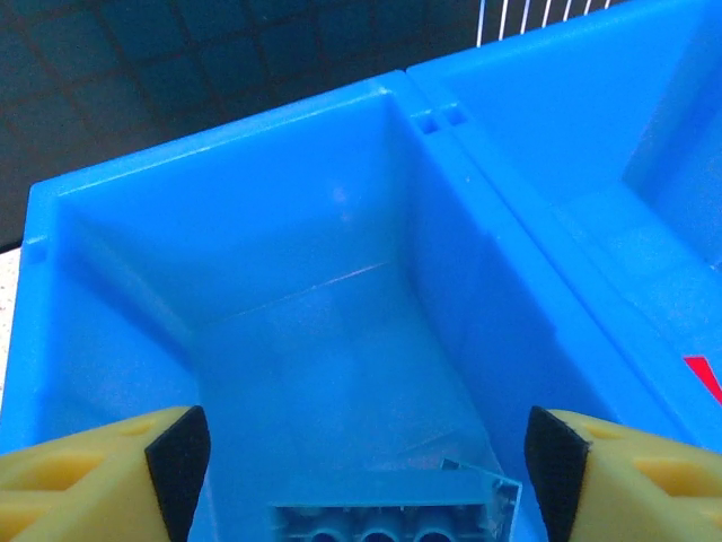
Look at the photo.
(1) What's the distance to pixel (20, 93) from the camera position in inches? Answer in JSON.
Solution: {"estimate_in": 9.6}
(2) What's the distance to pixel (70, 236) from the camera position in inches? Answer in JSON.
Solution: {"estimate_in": 6.2}
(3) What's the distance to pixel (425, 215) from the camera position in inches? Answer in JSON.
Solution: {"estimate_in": 7.1}
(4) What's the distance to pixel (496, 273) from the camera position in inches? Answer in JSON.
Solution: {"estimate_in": 5.3}
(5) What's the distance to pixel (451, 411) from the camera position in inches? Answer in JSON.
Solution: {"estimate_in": 8.1}
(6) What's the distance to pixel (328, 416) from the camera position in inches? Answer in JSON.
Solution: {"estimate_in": 8.4}
